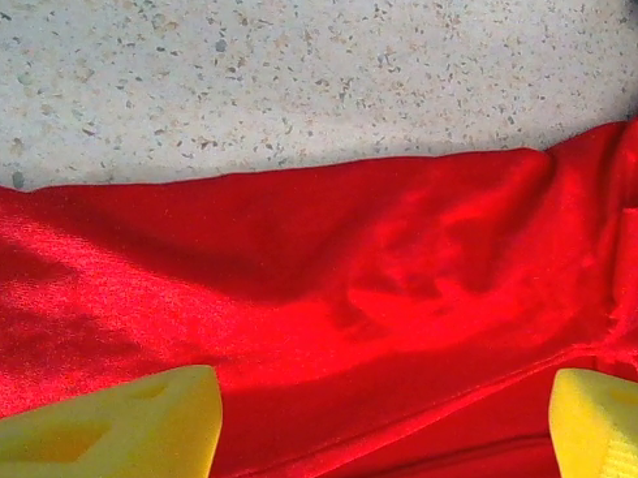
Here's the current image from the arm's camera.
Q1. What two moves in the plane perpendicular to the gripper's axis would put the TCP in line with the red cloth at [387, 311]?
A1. Right: 0.1 centimeters, down: 6.6 centimeters.

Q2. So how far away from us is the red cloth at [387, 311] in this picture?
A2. 21.8 centimeters.

